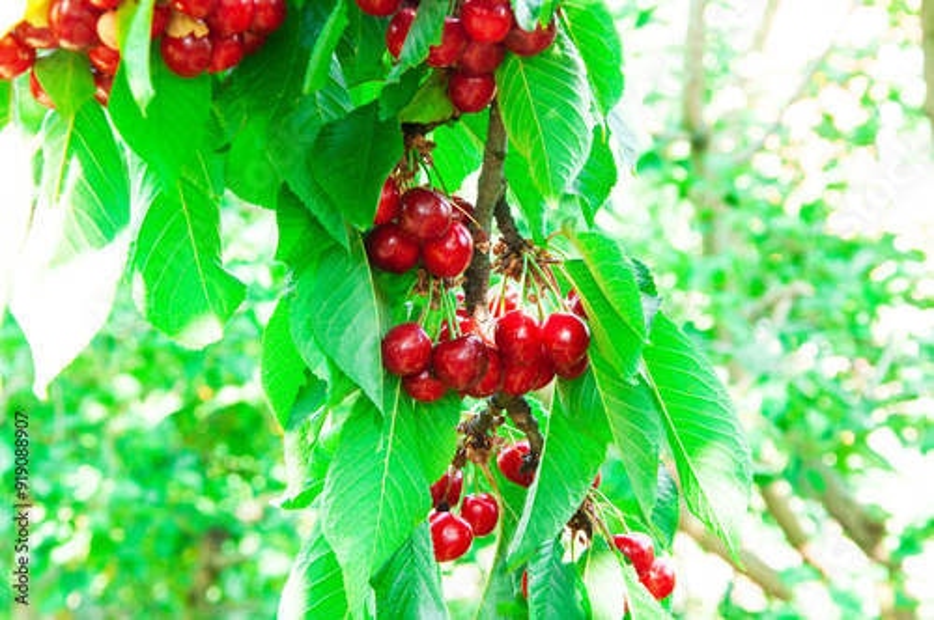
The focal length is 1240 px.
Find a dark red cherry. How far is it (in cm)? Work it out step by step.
Position in the image: (460, 361)
Opposite edges: (436, 374), (484, 350)
Span in the image = sqrt((484 - 436)**2 + (374 - 350)**2) = 54 px
Real span ~ 2.1 cm
Depth = focal length * real span / span in the image = 1240 * 2.1 / 54 = 48.2 cm
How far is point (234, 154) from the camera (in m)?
0.48
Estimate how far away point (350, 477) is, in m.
0.47
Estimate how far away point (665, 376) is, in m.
0.51
